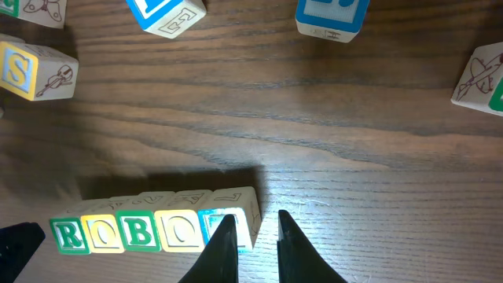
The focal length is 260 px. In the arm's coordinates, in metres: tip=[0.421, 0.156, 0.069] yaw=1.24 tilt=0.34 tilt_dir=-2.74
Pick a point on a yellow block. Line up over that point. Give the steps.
Yellow block: at (100, 228)
Going straight down, the gripper lands at: (276, 173)
Gap right in the picture ≈ -0.117 m
Gap up in the picture ≈ -0.040 m
Picture right, in the arm's axes = (cos(yaw), sin(yaw)) = (cos(1.24), sin(1.24)) = (0.325, 0.946)
Picture up, in the arm's axes = (-sin(yaw), cos(yaw)) = (-0.946, 0.325)
Move = gap right × picture right + gap up × picture up = -0.117 × (0.325, 0.946) + (-0.040) × (-0.946, 0.325) = (0.000, -0.124) m
Goal = tip + move = (0.421, 0.156) + (0.000, -0.124) = (0.421, 0.032) m
Length of the move = √(0.000² + (-0.124)²) = 0.124 m
Lined up to begin with (within 0.02 m)? 0.124 ≥ 0.02, so no
